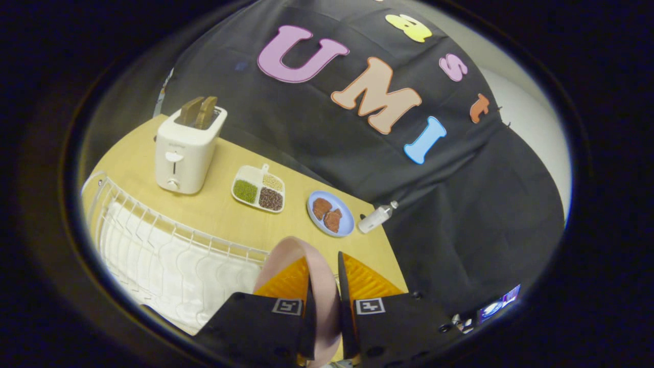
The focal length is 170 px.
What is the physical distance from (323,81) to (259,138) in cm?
42.0

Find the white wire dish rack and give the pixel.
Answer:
(168, 250)

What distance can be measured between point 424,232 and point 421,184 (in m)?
0.392

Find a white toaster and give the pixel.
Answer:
(185, 148)

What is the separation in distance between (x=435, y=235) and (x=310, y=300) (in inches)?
47.24

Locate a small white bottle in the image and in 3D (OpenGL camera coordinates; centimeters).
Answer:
(376,216), at (17.9, -11.6, -62.5)

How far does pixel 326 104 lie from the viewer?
636 mm

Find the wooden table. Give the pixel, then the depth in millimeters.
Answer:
[225, 214], 347 millimeters

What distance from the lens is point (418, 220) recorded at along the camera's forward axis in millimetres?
1100

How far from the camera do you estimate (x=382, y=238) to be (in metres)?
0.727

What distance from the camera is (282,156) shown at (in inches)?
31.60

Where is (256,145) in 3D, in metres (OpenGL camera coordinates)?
(-0.363, 0.254, -0.734)

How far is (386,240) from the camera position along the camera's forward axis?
736 mm

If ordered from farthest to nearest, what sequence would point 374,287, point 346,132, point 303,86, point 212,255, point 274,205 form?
point 346,132 > point 303,86 > point 274,205 > point 212,255 > point 374,287

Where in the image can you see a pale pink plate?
(311,266)

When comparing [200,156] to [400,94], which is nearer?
[200,156]

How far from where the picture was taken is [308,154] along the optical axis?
0.812 meters

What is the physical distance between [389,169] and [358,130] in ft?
1.077

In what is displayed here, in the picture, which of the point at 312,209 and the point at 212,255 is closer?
the point at 212,255

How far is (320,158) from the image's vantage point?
837 millimetres

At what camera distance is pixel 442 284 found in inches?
29.68

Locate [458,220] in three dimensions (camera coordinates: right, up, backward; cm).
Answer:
(87.6, -22.9, -88.3)
